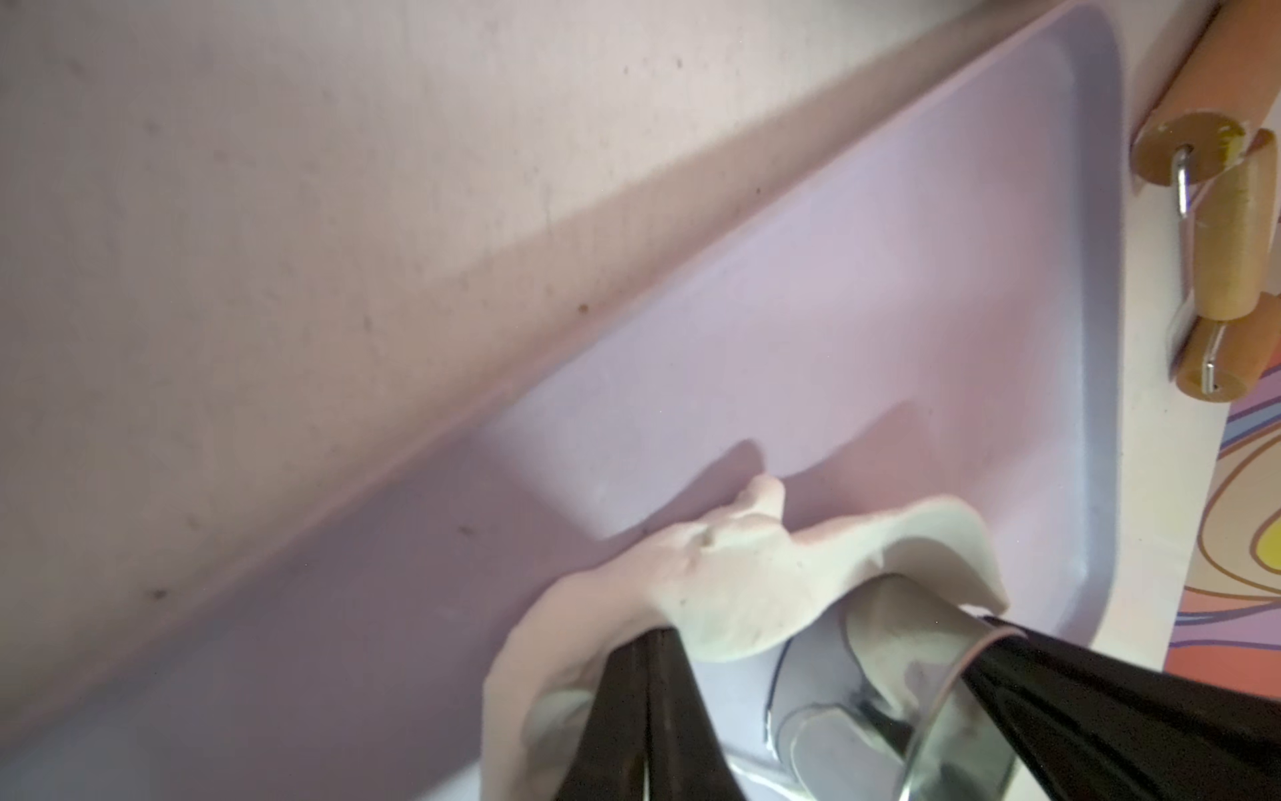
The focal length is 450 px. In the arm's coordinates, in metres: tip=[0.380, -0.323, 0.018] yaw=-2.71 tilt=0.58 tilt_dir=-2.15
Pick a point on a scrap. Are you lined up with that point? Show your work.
Scrap: at (728, 583)
Where the gripper would land: (634, 638)
Error right in the image ≈ 0.020 m
Error up in the image ≈ 0.010 m
Image right, in the arm's axes = (cos(yaw), sin(yaw)) = (cos(-2.71), sin(-2.71)) = (-0.908, -0.418)
Image up, in the arm's axes = (-sin(yaw), cos(yaw)) = (0.418, -0.908)
Move = error right · image right + error up · image up = 0.020 · (-0.908, -0.418) + 0.010 · (0.418, -0.908) = (-0.014, -0.017) m
Target = tip + move = (0.380, -0.323) + (-0.014, -0.017) = (0.366, -0.340) m
Distance to move = √((-0.014)² + (-0.017)²) = 0.022 m
Lined up (within 0.02 m)? 0.022 ≥ 0.02, so no
